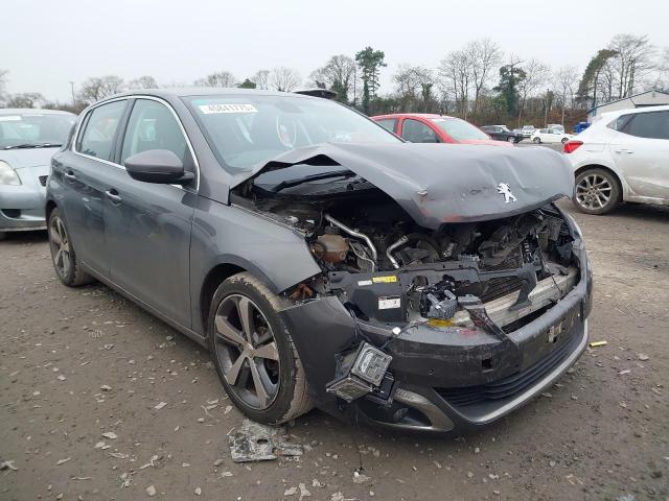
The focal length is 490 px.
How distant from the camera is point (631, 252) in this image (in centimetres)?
543

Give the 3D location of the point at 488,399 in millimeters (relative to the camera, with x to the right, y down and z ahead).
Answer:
(659, 637, 2092)

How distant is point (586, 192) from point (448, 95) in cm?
5891

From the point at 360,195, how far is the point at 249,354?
96cm

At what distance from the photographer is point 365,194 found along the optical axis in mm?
2426

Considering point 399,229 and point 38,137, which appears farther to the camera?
point 38,137

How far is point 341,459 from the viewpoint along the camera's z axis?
2.21 m

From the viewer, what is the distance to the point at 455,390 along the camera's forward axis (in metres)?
2.01

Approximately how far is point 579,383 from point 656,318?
4.40ft

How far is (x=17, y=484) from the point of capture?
212cm

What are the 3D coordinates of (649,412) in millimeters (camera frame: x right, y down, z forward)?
(1622, 836, 2518)

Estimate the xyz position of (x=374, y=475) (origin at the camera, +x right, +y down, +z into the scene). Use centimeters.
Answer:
(17, 97, 211)

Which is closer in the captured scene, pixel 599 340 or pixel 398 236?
pixel 398 236

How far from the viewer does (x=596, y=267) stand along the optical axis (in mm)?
4895

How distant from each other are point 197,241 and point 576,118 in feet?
221

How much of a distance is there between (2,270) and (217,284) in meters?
3.94

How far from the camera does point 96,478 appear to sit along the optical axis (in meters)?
2.14

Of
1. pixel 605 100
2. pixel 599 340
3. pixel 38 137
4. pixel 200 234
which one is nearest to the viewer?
pixel 200 234

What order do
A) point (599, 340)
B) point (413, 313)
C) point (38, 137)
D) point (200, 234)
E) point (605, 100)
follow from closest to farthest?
point (413, 313) < point (200, 234) < point (599, 340) < point (38, 137) < point (605, 100)

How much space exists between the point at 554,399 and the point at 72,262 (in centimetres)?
394

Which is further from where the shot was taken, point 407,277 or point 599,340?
point 599,340

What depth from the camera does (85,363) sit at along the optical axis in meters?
3.14

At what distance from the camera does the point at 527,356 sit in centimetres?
209
